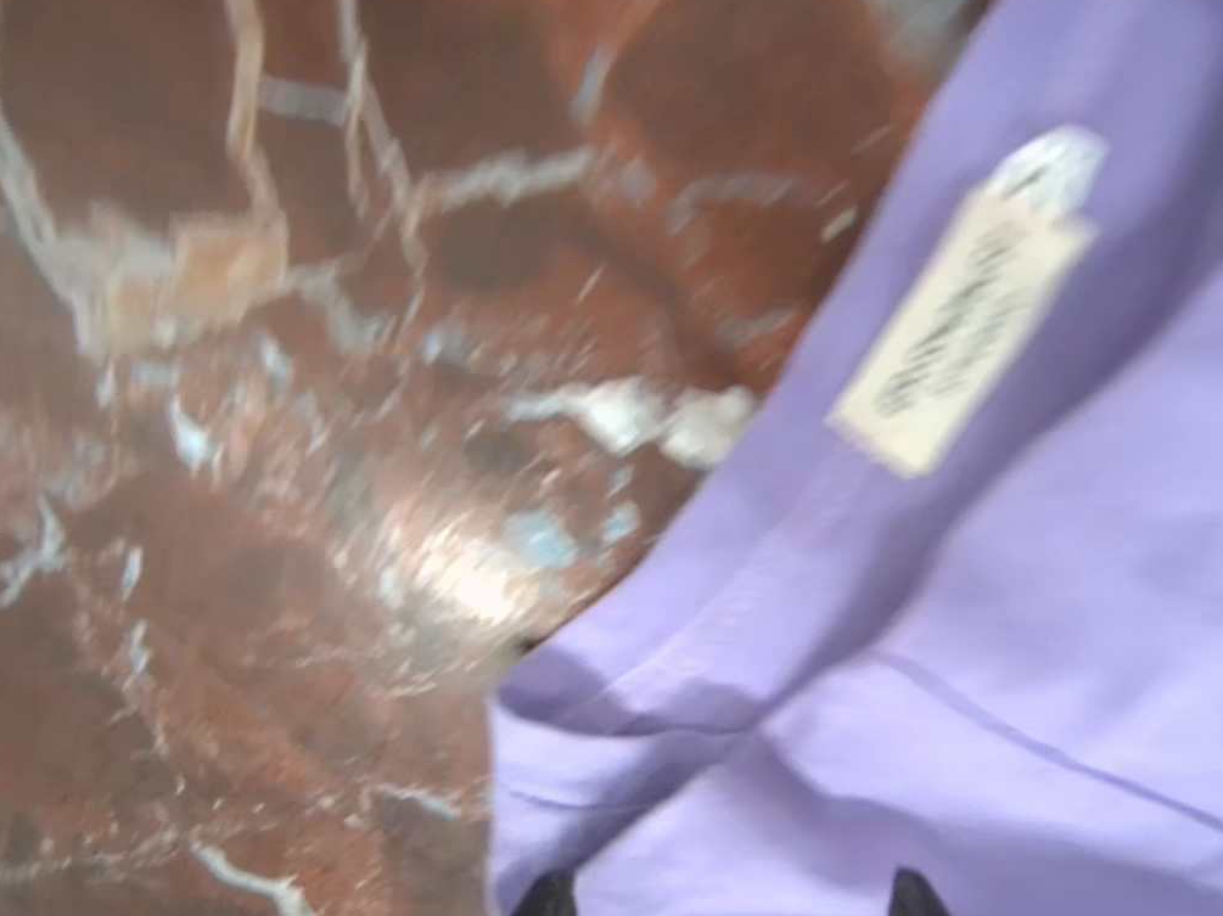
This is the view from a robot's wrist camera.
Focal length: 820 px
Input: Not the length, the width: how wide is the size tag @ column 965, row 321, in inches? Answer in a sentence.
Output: I'd put it at 0.7 inches.
